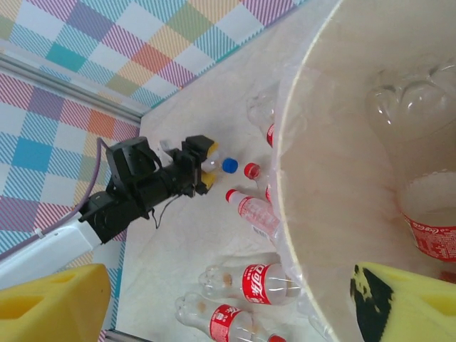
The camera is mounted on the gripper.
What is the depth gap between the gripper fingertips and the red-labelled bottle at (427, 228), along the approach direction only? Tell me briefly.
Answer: 5 in or so.
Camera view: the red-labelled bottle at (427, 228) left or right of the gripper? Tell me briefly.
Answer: Right, I think.
